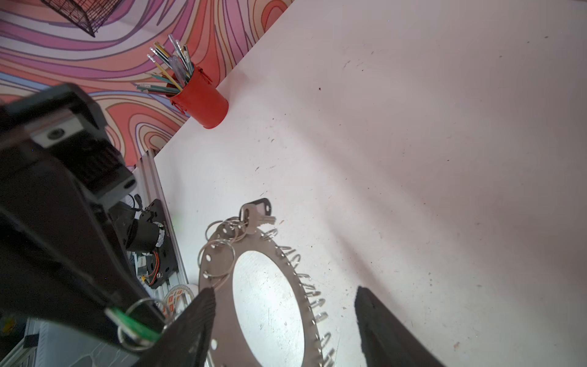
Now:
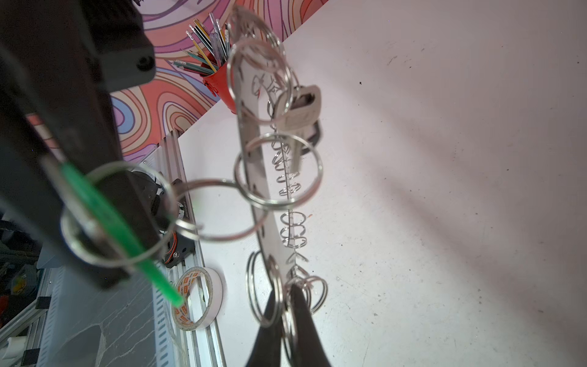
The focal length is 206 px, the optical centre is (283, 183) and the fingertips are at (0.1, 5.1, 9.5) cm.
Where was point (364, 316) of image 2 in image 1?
[335, 311]
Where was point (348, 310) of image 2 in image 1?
[320, 307]
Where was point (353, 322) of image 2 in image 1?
[325, 317]
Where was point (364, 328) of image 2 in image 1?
[335, 322]
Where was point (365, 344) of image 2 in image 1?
[337, 337]
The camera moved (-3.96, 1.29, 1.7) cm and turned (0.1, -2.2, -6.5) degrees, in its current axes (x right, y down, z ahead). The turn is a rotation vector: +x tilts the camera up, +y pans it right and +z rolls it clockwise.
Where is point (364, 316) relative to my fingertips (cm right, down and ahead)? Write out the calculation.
Match in image 1: (335, 311)
Lens distortion: small
Without the rotation = (335, 311) rotated by (-0.1, 2.2, 6.5) degrees = (328, 318)
Parallax in x = 328 - 364 = -36 px
Pixels from centre = 328 - 283 = 45 px
Depth = (focal length · move right - pixels from centre · move ahead) / parallax = (206 · (-3.96) - 45 · 1.7) / (-36) = (-815.76 - 76.5) / (-36) = -892.26 / (-36) = 24.8 cm
Right of the camera ≈ 9.8 cm
Down from the camera ≈ 15.1 cm
Offset = (right, down, depth) - fingertips = (9.8, 15.1, 24.8) - (0.1, 5.1, 9.5) = (9.7, 10.0, 15.3) cm
Between the fingers? no
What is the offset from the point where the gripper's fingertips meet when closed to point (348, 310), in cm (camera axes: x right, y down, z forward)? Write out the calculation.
Match in image 1: (320, 307)
Lens distortion: small
Without the rotation = (320, 307) rotated by (-0.1, 2.2, 6.5) degrees = (314, 312)
Parallax in x = 314 - 348 = -34 px
Pixels from centre = 314 - 283 = 31 px
Depth = (focal length · move right - pixels from centre · move ahead) / parallax = (206 · (-3.96) - 31 · 1.7) / (-34) = (-815.76 - 52.7) / (-34) = -868.46 / (-34) = 25.5 cm
Right of the camera ≈ 8.1 cm
Down from the camera ≈ 14.7 cm
Offset = (right, down, depth) - fingertips = (8.1, 14.7, 25.5) - (0.1, 5.1, 9.5) = (8.0, 9.6, 16.0) cm
Between the fingers? no
